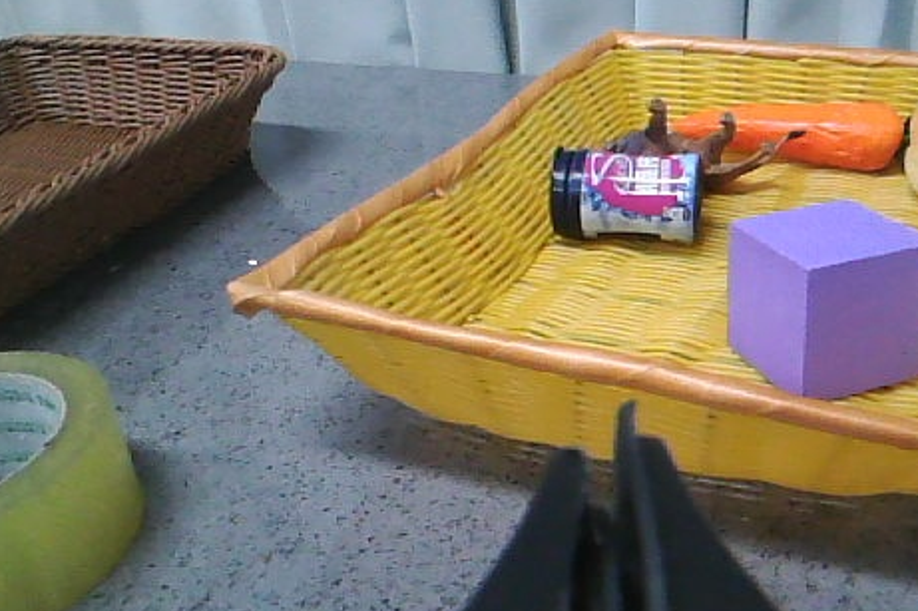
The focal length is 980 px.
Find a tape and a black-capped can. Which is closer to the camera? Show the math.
Tape: at (50, 492), depth ≈ 32.1 cm
Black-capped can: at (608, 194), depth ≈ 50.8 cm
Compare the depths: 32.1 < 50.8
Closer: tape
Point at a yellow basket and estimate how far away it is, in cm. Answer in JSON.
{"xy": [445, 293], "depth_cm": 45.3}
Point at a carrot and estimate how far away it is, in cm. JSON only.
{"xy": [847, 134], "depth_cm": 59.1}
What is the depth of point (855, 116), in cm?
59.5
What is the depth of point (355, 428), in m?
0.412
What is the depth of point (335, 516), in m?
0.367
